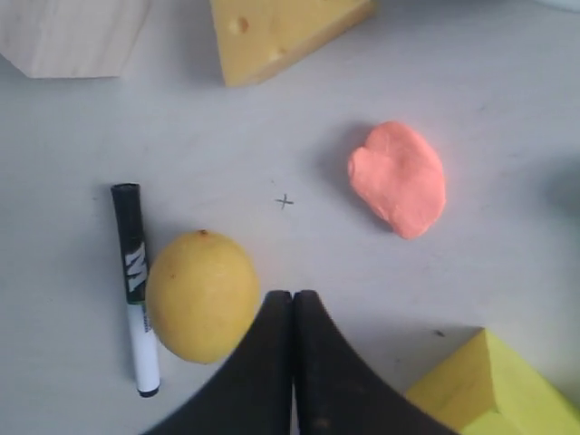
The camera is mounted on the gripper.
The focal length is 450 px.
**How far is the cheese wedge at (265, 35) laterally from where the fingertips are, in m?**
0.011 m to the left.

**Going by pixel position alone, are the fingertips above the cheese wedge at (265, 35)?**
No.

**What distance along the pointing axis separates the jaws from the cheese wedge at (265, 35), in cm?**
10.8 cm.

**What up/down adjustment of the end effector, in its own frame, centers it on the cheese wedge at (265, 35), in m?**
0.073 m up.

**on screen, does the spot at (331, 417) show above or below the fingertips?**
Below.

